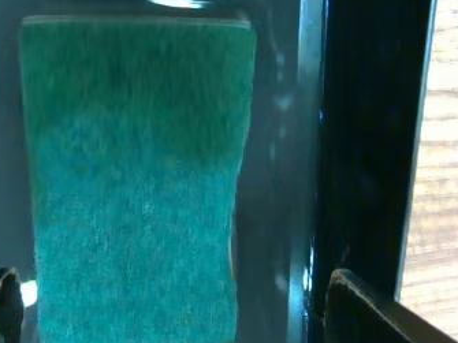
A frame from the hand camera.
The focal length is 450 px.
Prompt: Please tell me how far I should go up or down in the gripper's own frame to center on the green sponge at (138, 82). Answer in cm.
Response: 3.8 up

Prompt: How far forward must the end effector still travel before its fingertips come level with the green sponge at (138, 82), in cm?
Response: 2.8

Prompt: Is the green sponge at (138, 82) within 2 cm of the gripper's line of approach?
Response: no

